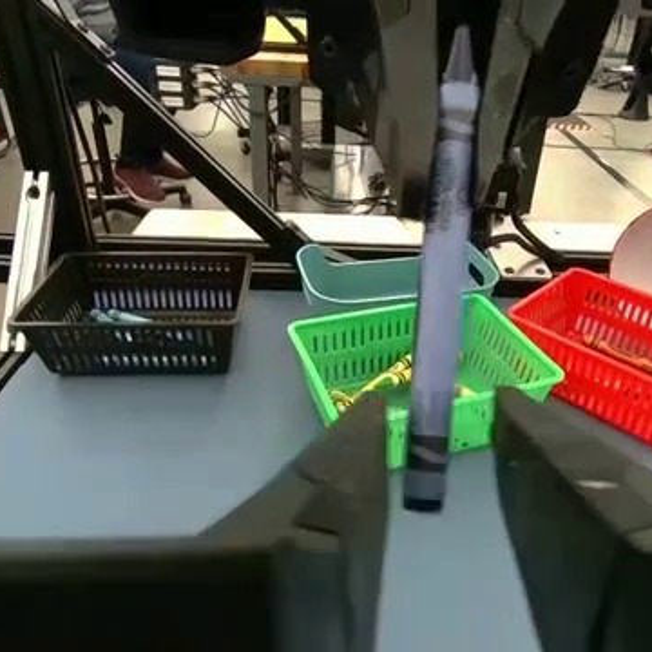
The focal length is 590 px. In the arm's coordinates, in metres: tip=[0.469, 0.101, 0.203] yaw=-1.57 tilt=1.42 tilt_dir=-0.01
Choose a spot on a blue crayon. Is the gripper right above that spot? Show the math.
Blue crayon: pixel (435, 272)
Where the gripper would land: (438, 422)
Offset right in the image ≈ -0.002 m
Offset up in the image ≈ 0.014 m
Image right, in the arm's axes = (cos(yaw), sin(yaw)) = (cos(-1.57), sin(-1.57)) = (0.001, -1.000)
Image up, in the arm's axes = (-sin(yaw), cos(yaw)) = (1.000, 0.001)
Move = offset right * image right + offset up * image up = -0.002 * (0.001, -1.000) + 0.014 * (1.000, 0.001) = (0.014, 0.002) m
Target = tip + move = (0.469, 0.101) + (0.014, 0.002) = (0.483, 0.103) m
Distance to move = sqrt(0.014^2 + 0.002^2) = 0.014 m
Lined up (within 0.02 m)? 0.014 < 0.02, so yes
